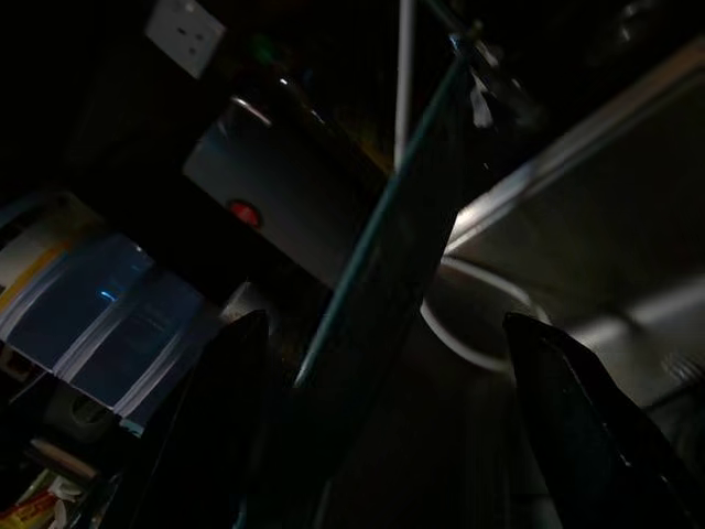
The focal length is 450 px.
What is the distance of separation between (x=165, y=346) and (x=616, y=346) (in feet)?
1.971

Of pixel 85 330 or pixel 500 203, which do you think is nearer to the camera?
pixel 500 203

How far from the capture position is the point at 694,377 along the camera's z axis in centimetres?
39.0

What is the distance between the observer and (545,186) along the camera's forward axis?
413 mm

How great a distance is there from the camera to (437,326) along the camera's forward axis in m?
0.381

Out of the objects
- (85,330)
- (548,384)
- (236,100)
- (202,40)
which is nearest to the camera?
(548,384)

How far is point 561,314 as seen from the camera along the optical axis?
1.588ft

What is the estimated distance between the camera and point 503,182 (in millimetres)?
439

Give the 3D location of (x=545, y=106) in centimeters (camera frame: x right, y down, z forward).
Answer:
(19.2, -14.5, 44.3)

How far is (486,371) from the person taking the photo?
0.525 metres

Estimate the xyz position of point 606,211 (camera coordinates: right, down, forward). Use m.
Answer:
(0.234, -0.038, 0.409)

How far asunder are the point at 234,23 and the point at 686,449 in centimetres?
61.2

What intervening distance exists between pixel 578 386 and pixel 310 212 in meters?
0.422

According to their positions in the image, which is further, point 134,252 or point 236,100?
point 134,252

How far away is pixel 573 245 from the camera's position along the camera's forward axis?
1.433 ft

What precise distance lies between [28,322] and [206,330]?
241 mm

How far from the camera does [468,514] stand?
0.430m

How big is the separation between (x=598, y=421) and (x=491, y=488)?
1.455 feet

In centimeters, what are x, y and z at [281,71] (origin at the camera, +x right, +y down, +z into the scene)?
(-7.8, -19.8, 48.7)

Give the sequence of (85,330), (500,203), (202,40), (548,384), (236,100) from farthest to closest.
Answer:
1. (85,330)
2. (202,40)
3. (500,203)
4. (236,100)
5. (548,384)

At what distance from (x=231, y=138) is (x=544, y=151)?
306 millimetres

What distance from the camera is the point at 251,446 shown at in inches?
3.43
